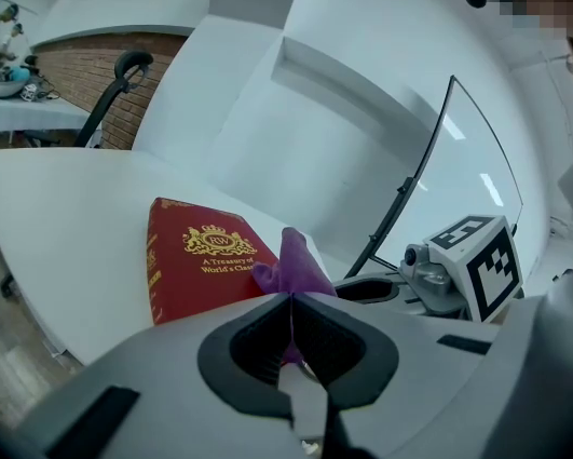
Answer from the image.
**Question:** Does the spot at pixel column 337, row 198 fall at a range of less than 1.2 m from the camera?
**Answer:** yes

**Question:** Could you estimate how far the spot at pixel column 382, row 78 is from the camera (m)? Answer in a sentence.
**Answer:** Along the camera's viewing axis, the spot at pixel column 382, row 78 is 0.470 m out.

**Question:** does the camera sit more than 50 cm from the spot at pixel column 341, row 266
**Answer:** yes

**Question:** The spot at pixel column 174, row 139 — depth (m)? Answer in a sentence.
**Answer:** The depth of the spot at pixel column 174, row 139 is 0.525 m.

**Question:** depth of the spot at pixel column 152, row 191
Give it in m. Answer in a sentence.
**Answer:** The distance from the camera to the spot at pixel column 152, row 191 is 0.322 m.

